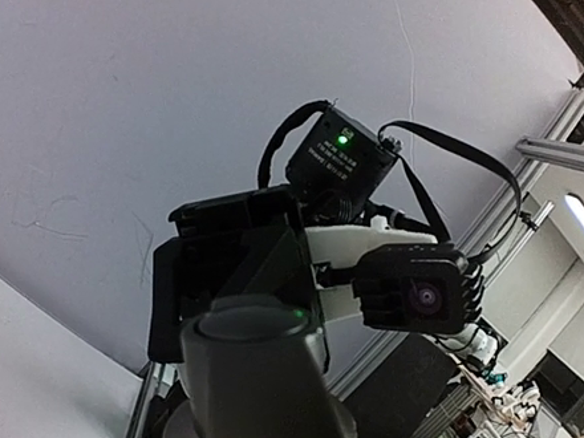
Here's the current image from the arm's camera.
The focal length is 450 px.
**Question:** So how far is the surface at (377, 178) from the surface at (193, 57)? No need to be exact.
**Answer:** 0.48 metres

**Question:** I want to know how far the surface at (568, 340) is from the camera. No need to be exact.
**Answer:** 4.86 metres

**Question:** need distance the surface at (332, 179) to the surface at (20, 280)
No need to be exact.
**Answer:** 0.64 metres

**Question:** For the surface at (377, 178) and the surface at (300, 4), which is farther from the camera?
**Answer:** the surface at (300, 4)

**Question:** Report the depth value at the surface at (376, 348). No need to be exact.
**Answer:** 0.78 metres

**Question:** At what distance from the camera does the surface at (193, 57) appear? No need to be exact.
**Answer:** 0.64 metres

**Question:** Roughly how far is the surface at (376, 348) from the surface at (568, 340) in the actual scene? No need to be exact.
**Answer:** 5.43 metres

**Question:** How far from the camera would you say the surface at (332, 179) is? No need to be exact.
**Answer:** 0.27 metres

